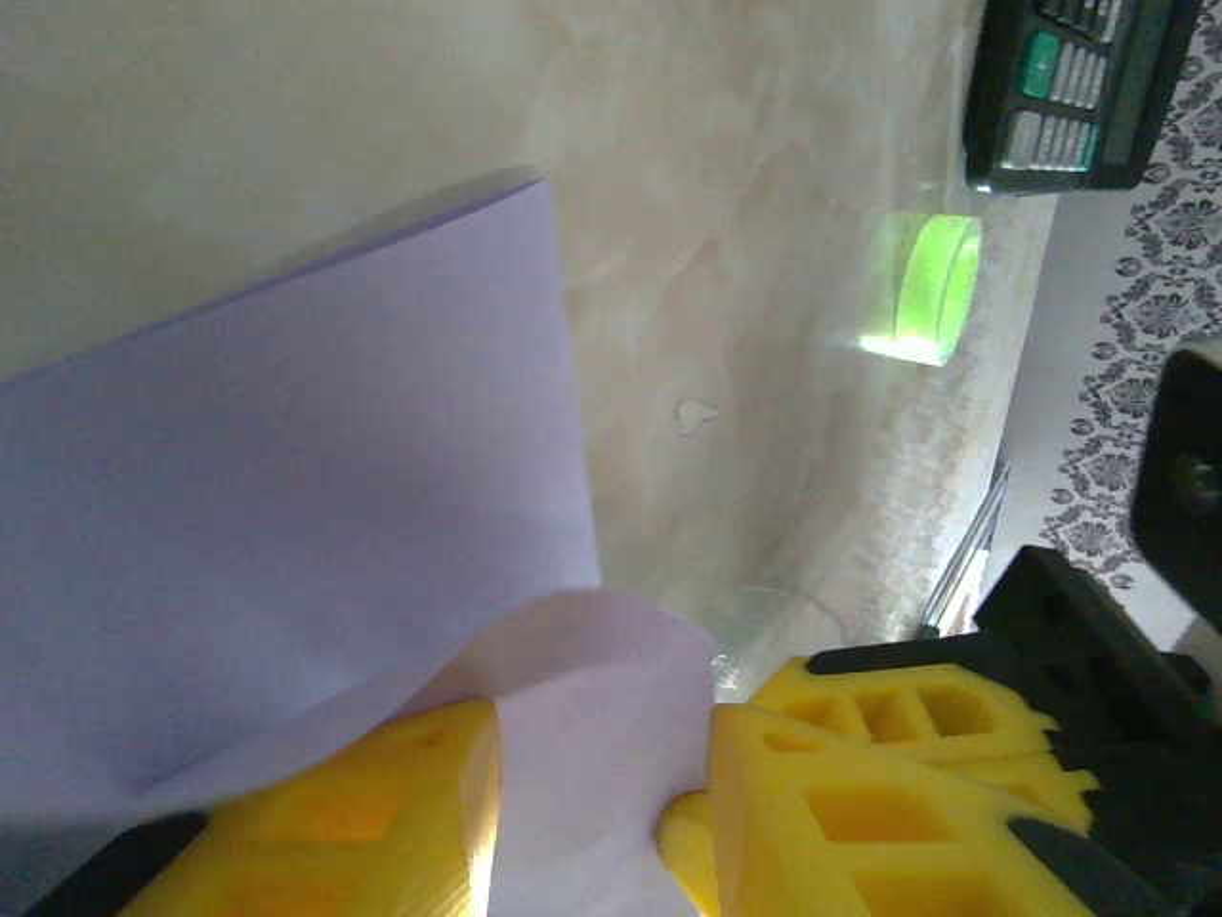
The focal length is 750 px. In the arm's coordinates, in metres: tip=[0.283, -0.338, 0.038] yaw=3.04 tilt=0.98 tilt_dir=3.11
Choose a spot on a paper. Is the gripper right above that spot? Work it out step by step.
Paper: at (289, 554)
Going straight down, the gripper lands at: (513, 694)
Gap right in the image ≈ -0.024 m
Gap up in the image ≈ 0.032 m
Image right, in the arm's axes = (cos(yaw), sin(yaw)) = (cos(3.04), sin(3.04)) = (-0.995, 0.101)
Image up, in the arm's axes = (-sin(yaw), cos(yaw)) = (-0.101, -0.995)
Move = gap right · image right + gap up · image up = -0.024 · (-0.995, 0.101) + 0.032 · (-0.101, -0.995) = (0.021, -0.034) m
Goal = tip + move = (0.283, -0.338) + (0.021, -0.034) = (0.304, -0.372) m
Length of the move = √(0.021² + (-0.034)²) = 0.040 m
Lined up (within 0.02 m)? 0.040 ≥ 0.02, so no
